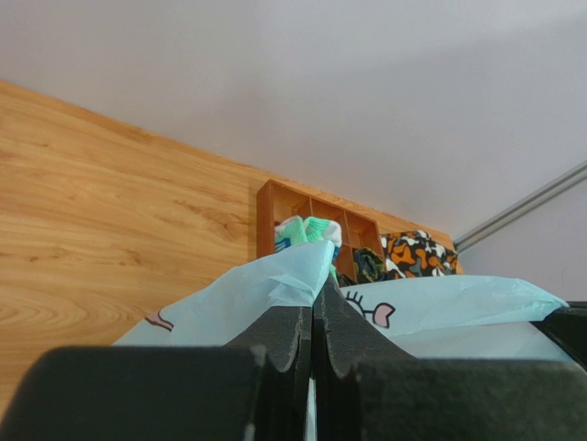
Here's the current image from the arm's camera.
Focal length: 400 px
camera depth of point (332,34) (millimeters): 565
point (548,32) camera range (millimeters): 591
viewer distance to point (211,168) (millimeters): 707
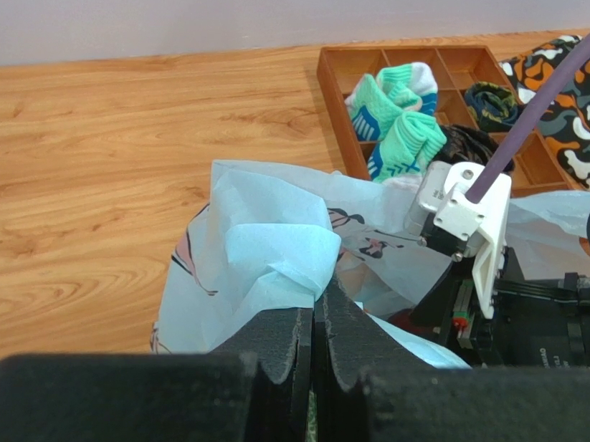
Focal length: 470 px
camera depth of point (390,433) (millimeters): 32
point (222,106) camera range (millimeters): 616
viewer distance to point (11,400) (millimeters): 33
